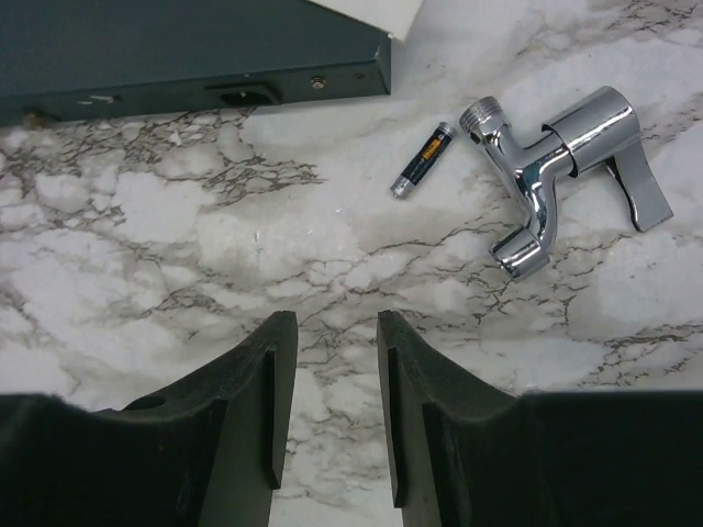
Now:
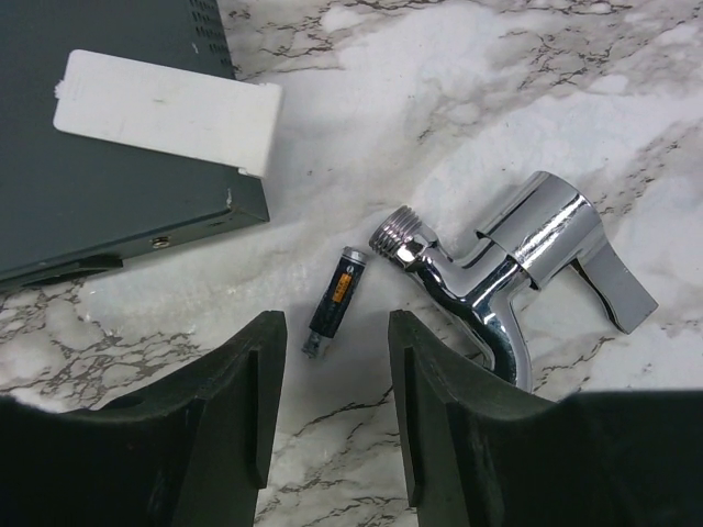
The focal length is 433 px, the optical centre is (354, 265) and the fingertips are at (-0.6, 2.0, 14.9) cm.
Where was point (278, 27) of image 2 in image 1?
out of view
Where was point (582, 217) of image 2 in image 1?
[626, 124]
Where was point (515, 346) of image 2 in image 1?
[549, 215]
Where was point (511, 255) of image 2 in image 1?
[565, 143]
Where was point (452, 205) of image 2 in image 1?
[529, 110]
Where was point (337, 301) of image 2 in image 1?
[426, 158]
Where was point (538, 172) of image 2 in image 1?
[603, 87]
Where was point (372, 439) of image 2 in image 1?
[424, 269]
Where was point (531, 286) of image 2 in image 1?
[573, 173]
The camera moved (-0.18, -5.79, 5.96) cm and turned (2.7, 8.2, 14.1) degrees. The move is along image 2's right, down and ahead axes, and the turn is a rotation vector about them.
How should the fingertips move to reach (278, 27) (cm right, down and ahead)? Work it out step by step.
Same point in image 1: out of view, so can't triangulate
Estimated depth ~ 16.5 cm
Right of the camera = (x - centre x) * depth / focal length = (278 - 354) * 16.5 / 433 = -2.9 cm
Down from the camera = (y - centre y) * depth / focal length = (27 - 265) * 16.5 / 433 = -9.1 cm
Offset = (right, down, depth) - fingertips = (-2.9, -9.1, 16.5) - (-0.6, 2.0, 14.9) = (-2.3, -11.1, 1.6) cm
If I closed now, would that point be between the fingertips? no
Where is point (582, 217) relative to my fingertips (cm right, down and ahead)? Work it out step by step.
Same point in image 1: (626, 124)
Lens distortion: small
Corrected for the turn = (626, 124) rotated by (-2.7, -8.2, -14.1) degrees = (508, 105)
Parallax in y = 105 - 217 = -112 px
Pixels from centre = 105 - 265 = -160 px
Depth = (focal length * move down - pixels from centre * move ahead) / parallax = (433 * (-5.79) - (-160) * 5.96) / (-112) = (-2507.07 - (-953.6)) / (-112) = -1553.47 / (-112) = 13.9 cm
Right of the camera = (x - centre x) * depth / focal length = (582 - 354) * 13.9 / 433 = 7.3 cm
Down from the camera = (y - centre y) * depth / focal length = (217 - 265) * 13.9 / 433 = -1.5 cm
Offset = (right, down, depth) - fingertips = (7.3, -1.5, 13.9) - (-0.6, 2.0, 14.9) = (7.9, -3.5, -1.0) cm
If I closed now, would that point be between the fingertips? no
